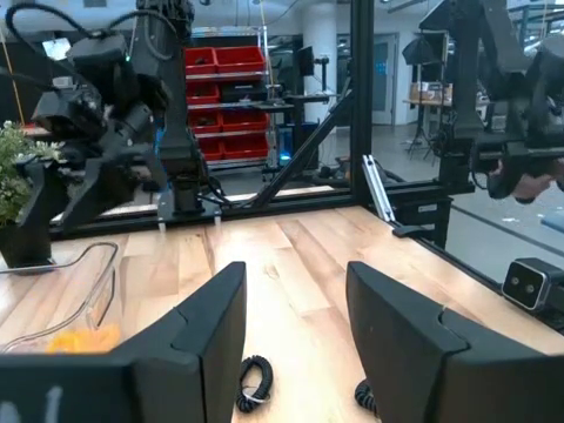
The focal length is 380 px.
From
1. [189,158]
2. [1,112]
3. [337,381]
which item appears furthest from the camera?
[1,112]

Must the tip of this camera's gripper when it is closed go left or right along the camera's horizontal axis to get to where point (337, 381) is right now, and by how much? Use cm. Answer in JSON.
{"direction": "right", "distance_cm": 4.5}

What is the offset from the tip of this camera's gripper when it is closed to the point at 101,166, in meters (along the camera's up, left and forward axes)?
(0.066, 0.188, 0.266)

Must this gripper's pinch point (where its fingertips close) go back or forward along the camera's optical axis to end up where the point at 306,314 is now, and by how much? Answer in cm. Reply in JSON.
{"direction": "forward", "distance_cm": 33.5}

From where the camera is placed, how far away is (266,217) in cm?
78.5

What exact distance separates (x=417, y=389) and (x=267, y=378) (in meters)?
0.295

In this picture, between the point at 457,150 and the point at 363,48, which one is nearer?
the point at 363,48

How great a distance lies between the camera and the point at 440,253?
593 millimetres

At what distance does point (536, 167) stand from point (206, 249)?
1.564 ft

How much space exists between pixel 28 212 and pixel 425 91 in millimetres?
4751

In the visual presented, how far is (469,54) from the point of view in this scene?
0.753 meters

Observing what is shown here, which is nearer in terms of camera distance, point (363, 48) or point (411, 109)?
point (363, 48)

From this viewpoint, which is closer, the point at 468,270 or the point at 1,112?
the point at 468,270

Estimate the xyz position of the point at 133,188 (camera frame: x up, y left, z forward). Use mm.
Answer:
(25, 162, 405)

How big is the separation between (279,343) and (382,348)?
33.0cm

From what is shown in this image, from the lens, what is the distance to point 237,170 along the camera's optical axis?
402.1 centimetres

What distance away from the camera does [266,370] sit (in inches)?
13.59

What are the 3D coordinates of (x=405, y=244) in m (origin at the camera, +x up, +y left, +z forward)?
(-0.055, -0.200, 0.627)

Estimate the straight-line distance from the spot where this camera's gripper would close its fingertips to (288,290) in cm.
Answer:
39.7

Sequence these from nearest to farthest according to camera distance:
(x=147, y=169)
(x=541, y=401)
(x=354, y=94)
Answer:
1. (x=541, y=401)
2. (x=147, y=169)
3. (x=354, y=94)

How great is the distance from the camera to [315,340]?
0.399 meters

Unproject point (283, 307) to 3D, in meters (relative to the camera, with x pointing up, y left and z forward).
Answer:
(-0.116, -0.001, 0.460)

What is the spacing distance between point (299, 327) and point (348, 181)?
511 mm

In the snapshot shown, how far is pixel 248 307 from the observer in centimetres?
46.2

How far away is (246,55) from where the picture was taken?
12.833 feet

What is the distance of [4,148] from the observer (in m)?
0.548

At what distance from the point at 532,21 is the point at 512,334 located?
15.684ft
